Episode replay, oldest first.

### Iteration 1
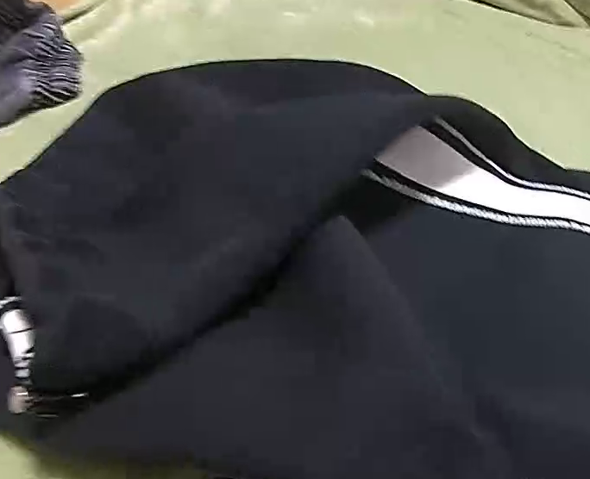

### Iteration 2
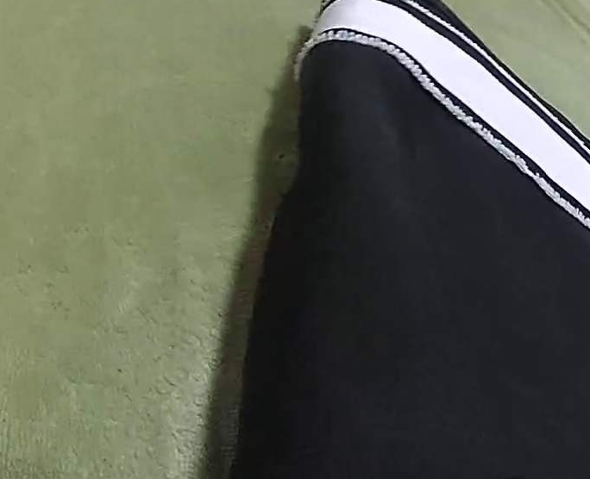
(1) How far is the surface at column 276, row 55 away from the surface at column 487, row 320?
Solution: Straight line: 12.2cm.
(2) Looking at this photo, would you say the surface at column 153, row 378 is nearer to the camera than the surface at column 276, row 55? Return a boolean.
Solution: true
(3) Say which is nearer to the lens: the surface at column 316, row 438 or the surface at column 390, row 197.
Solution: That's the surface at column 316, row 438.
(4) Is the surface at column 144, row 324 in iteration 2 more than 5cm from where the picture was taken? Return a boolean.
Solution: true
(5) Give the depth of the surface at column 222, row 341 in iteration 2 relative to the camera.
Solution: It's 12.3cm away.
